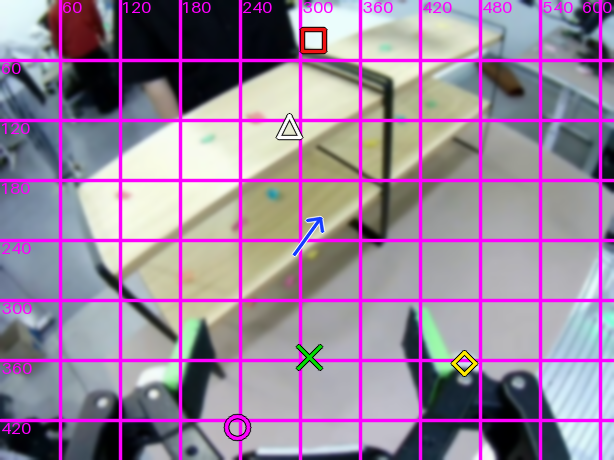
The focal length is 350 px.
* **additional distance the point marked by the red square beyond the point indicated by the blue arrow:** 85 cm.
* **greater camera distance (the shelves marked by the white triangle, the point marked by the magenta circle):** The point marked by the magenta circle.
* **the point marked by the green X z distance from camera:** 58 cm.
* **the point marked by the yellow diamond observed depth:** 10 cm.
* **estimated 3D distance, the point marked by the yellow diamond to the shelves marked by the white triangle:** 36 cm.
